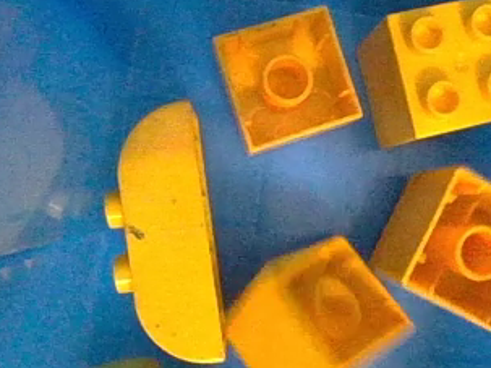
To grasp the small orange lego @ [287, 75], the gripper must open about 0.032 m.
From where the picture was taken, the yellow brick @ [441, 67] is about 0.156 m away.
